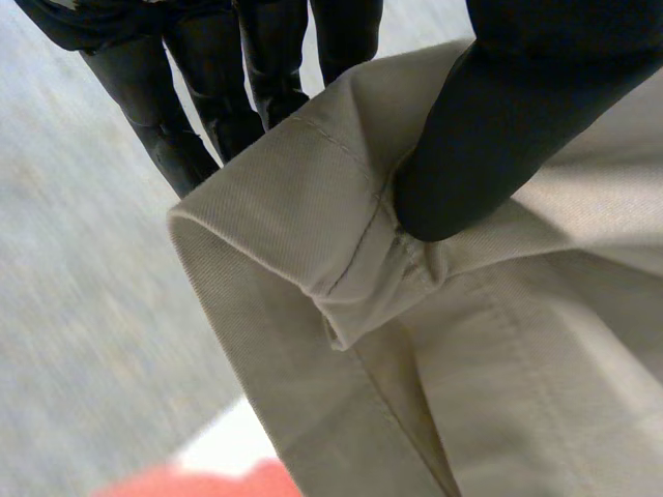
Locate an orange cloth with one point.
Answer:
[208,485]

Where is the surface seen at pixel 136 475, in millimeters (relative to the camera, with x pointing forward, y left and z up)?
(551, 268, -307)

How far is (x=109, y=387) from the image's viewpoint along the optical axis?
53.3 centimetres

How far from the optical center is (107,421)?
1.757 ft

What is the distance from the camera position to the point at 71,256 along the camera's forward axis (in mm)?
509

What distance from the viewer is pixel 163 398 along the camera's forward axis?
1.831 feet

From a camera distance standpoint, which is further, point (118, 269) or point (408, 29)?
point (408, 29)

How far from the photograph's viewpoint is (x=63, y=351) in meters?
0.514

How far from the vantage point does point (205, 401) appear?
0.580m

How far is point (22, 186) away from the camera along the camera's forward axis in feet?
1.599

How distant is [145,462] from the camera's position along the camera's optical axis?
555 millimetres

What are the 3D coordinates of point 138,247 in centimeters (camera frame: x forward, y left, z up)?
(53.4, 25.6, 0.5)

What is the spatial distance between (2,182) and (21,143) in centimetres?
5.2

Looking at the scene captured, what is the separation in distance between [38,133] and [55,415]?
13.97 inches

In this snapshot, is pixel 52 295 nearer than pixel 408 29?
Yes

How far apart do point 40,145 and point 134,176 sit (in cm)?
10.8

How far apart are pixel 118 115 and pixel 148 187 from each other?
0.097 meters
